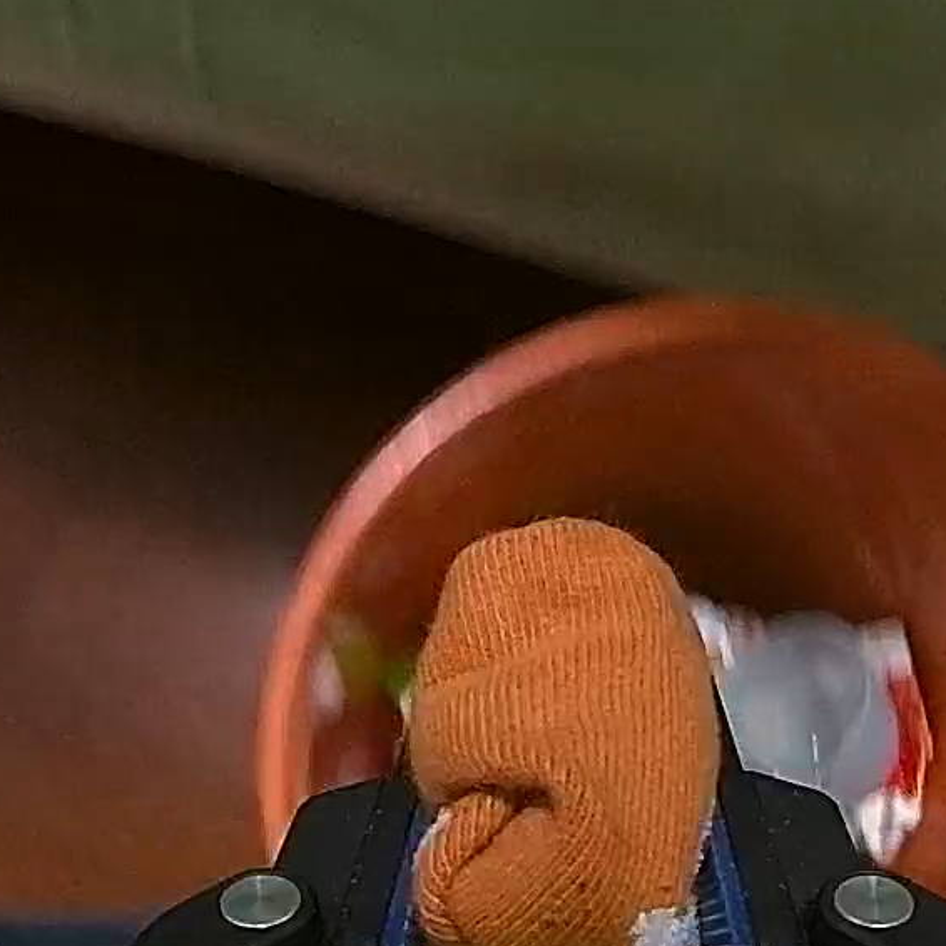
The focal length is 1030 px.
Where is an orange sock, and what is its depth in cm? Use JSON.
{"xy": [560, 717], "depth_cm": 9.4}
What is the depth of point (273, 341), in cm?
48.9
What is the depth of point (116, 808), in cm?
43.2
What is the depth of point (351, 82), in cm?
20.8
